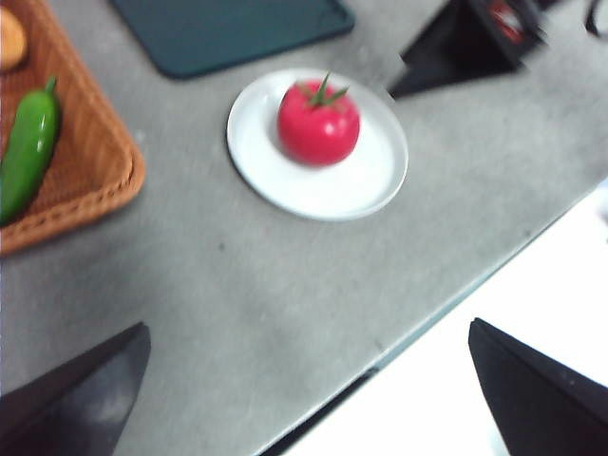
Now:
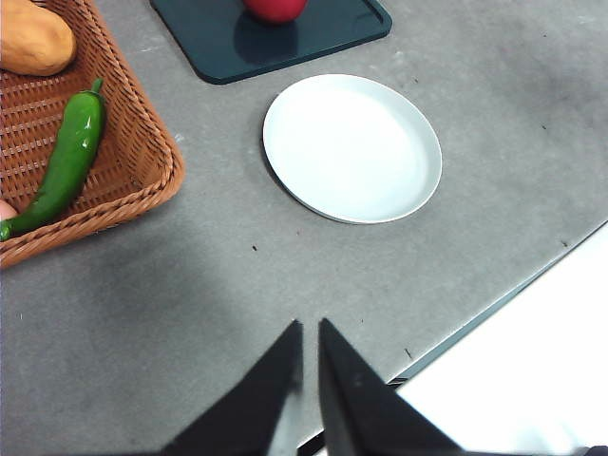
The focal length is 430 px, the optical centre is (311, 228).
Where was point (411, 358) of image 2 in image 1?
[381, 350]
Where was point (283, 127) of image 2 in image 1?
[248, 124]
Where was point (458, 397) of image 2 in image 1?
[427, 387]
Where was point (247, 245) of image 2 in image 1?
[214, 244]
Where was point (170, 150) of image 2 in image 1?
[129, 149]
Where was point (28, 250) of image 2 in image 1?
out of view
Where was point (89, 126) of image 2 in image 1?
[44, 126]
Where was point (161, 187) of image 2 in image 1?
[120, 187]
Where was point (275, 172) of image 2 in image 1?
[242, 169]
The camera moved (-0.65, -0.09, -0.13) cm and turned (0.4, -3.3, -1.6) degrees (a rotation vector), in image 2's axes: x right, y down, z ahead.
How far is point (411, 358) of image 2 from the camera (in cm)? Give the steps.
In image 1: (381, 350)
Lens distortion: small
Without the rotation = (381, 350) rotated by (-0.4, 3.3, 1.6) degrees = (403, 357)
Disparity in x = 403 - 411 = -8 px, too small to triangulate
Depth by eye ≈ 36.1 cm
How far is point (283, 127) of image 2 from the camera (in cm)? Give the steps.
In image 1: (248, 124)
Lens distortion: small
Without the rotation = (248, 124) rotated by (-0.4, 3.3, 1.6) degrees = (276, 126)
Disparity in x = 276 - 283 = -7 px, too small to triangulate
Depth by eye ≈ 44.1 cm
